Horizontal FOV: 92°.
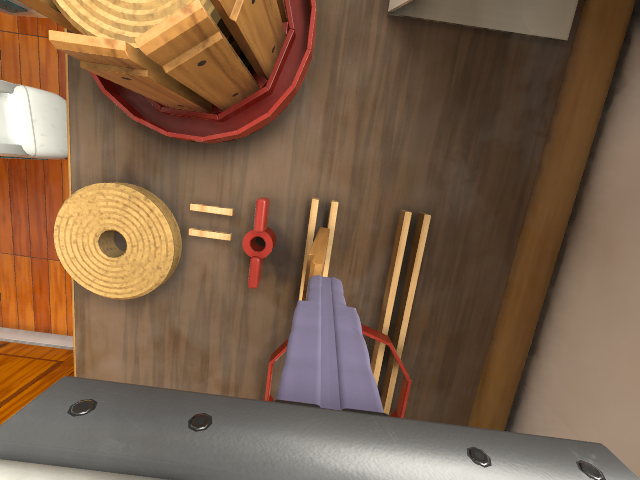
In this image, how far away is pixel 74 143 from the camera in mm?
352

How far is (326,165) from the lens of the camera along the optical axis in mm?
355

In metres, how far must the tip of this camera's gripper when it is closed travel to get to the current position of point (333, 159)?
0.197

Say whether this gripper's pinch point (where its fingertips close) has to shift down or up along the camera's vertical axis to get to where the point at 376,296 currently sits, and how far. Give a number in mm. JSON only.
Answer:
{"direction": "down", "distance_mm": 36}

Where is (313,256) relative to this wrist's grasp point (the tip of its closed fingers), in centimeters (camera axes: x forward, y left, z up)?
(1.3, 0.7, 2.4)

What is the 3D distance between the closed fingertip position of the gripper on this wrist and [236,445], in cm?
14.7

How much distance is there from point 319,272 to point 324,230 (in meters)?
0.131

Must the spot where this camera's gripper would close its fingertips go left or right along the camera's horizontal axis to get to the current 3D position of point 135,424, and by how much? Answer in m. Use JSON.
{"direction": "left", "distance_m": 0.039}

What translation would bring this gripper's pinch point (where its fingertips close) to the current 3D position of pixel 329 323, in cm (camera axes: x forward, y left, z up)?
(-6.7, -0.2, -0.2)

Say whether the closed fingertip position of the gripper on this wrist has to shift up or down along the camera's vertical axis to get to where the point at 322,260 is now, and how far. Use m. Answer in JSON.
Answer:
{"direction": "up", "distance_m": 0.022}

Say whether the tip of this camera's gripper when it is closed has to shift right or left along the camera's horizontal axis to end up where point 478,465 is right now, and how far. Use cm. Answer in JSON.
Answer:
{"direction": "right", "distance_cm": 3.0}

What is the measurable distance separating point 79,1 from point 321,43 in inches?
8.34

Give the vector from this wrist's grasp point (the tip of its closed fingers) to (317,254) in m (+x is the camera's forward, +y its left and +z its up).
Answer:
(0.020, 0.004, 0.025)

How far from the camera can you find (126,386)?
70 millimetres

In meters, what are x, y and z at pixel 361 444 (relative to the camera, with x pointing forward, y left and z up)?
(0.063, -0.009, -0.042)

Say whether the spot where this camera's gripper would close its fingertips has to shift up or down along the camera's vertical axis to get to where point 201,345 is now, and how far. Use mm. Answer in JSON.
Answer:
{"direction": "down", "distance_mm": 103}

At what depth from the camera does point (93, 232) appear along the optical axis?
0.343m

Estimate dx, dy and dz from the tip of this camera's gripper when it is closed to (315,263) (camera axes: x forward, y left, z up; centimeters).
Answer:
(-0.3, 0.5, 2.0)

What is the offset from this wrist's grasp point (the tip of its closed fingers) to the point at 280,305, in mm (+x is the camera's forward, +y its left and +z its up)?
(186, 53, -48)

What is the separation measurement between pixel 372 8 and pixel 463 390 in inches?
18.70
